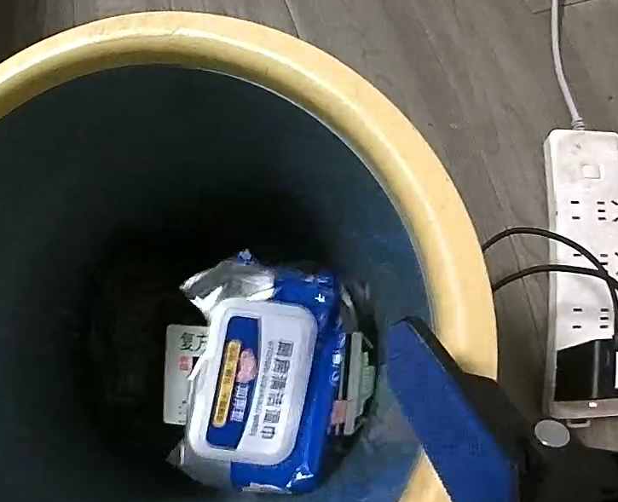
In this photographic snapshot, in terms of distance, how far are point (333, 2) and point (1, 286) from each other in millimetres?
405

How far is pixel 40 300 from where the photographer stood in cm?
28.3

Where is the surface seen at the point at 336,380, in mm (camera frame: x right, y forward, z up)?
(18, 297, -74)

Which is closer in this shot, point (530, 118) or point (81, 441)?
point (81, 441)

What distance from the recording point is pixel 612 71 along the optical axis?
1.394ft

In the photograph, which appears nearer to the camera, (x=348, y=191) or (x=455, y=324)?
(x=455, y=324)

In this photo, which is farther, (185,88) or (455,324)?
(185,88)

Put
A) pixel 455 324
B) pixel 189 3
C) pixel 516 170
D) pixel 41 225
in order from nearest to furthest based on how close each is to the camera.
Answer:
pixel 455 324
pixel 41 225
pixel 516 170
pixel 189 3

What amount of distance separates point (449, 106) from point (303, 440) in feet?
0.99

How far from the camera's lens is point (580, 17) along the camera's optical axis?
441 mm

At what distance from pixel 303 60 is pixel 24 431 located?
0.25 meters

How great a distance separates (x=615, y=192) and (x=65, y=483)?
1.443 ft

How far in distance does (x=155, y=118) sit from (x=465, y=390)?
0.18 metres

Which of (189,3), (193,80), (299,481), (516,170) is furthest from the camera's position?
(189,3)

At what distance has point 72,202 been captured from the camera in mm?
255

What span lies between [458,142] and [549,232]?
11.1 cm

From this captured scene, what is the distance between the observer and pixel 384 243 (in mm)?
196

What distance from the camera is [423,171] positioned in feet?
0.50

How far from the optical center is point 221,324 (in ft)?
0.98

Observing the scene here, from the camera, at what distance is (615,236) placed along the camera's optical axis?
37.1 centimetres

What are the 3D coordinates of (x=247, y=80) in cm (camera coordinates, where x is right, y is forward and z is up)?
(-2.1, 18.2, 6.1)

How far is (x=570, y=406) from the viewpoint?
0.35 meters

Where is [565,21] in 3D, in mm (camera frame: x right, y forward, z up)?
(269, 442, 209)
